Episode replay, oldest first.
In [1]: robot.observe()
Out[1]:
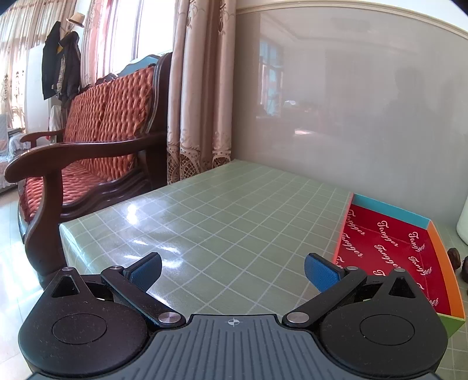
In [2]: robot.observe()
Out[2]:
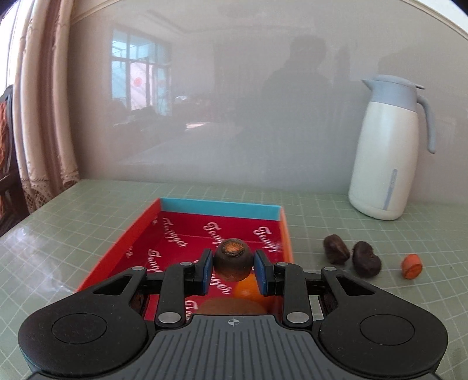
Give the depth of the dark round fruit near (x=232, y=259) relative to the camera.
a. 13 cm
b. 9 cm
a
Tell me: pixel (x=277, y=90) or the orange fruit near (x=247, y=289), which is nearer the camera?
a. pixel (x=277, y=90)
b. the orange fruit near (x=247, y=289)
b
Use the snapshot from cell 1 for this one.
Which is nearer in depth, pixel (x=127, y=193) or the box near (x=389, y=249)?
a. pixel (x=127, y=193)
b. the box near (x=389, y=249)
b
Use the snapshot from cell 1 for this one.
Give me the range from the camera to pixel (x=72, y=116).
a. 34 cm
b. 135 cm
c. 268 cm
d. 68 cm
b
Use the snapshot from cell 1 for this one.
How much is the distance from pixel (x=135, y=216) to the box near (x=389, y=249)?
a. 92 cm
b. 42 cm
b
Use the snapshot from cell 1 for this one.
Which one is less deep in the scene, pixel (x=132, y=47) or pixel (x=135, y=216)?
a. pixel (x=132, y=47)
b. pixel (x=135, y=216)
b
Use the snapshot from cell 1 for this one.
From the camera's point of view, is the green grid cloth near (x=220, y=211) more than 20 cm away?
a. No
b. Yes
b
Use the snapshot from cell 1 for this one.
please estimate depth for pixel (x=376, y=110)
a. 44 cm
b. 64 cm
a
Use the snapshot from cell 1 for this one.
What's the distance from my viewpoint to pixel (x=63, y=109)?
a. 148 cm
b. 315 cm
a
